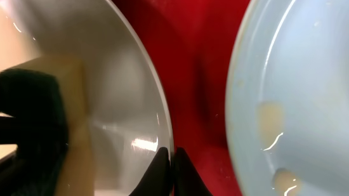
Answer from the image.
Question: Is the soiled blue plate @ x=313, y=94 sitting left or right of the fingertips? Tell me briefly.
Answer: Confirmed: right.

